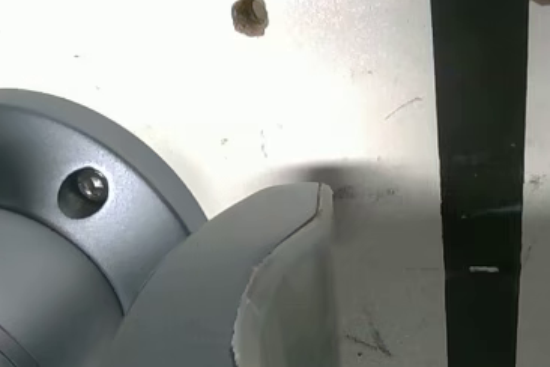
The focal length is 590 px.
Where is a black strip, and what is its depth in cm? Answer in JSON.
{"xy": [481, 184], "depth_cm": 14.5}
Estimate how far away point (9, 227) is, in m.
0.14
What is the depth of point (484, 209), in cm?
14.9
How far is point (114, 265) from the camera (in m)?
0.16
